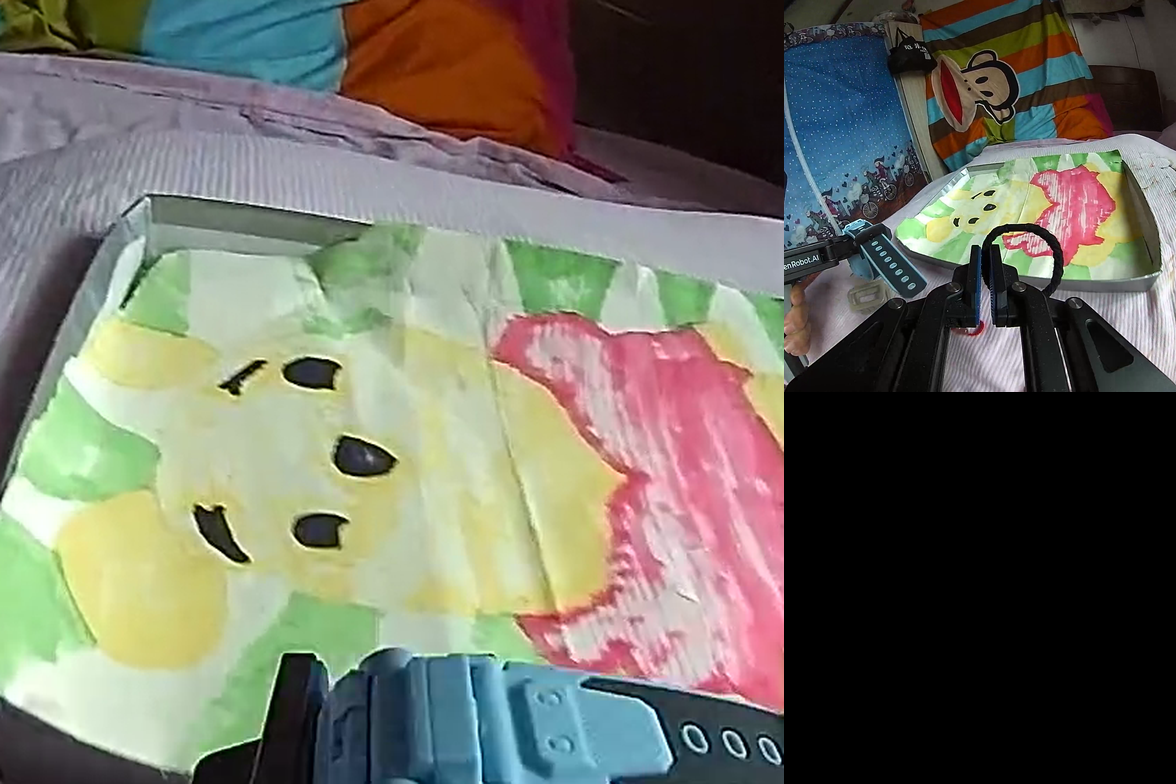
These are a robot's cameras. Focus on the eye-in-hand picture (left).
Does the gap between the lens and point (446,112) exceed 600 millimetres?
yes
Is point (366,397) or is point (214,42) the farther one from the camera?
point (214,42)
Measure the straight-line distance from point (214,42) to point (571,399). Answer in millimetres.
886
Let me know the depth of point (257,153). Answer in millimetres.
451
Determine the distance from point (221,446) to point (366,397). Answer in millimetres.
64
Find the depth of point (221,446). Answer in millimetres.
288
Distance from point (257,153) to point (558,46), in millimetres?
1086
